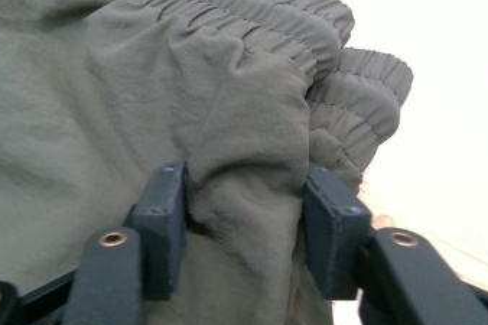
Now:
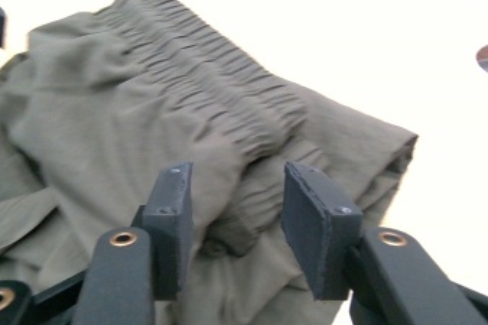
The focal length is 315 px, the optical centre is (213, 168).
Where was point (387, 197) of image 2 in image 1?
out of view
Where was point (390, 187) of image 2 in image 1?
out of view
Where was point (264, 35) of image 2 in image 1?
hidden
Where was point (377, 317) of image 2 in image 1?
on the gripper
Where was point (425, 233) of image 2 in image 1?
out of view
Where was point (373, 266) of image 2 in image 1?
on the gripper
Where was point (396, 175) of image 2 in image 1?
out of view
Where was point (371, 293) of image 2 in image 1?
on the gripper
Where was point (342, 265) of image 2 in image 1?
on the gripper
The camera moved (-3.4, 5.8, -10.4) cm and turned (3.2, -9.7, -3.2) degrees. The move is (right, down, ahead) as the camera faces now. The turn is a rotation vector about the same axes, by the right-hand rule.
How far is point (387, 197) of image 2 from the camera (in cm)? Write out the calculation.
In image 1: out of view, so can't triangulate
Depth by eye ≈ 17.1 cm
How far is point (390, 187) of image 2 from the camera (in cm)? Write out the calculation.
In image 1: out of view, so can't triangulate
Depth by eye ≈ 17.1 cm
